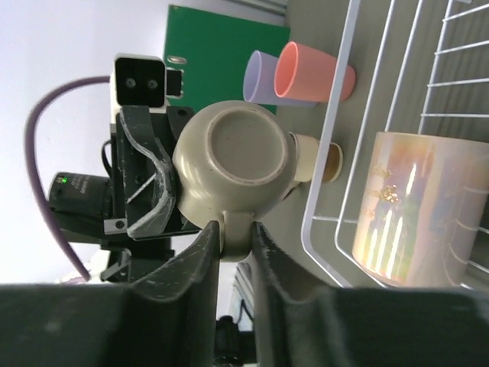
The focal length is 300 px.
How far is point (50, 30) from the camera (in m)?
0.675
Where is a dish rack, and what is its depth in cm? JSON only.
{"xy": [309, 218], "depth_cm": 32.0}
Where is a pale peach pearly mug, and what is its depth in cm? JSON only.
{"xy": [425, 196], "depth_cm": 20.6}
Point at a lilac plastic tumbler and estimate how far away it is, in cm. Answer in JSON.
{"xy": [258, 89], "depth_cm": 49.1}
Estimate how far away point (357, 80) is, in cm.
44.3
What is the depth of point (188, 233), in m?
0.218
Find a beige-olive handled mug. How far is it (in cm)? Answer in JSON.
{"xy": [234, 157], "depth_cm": 13.7}
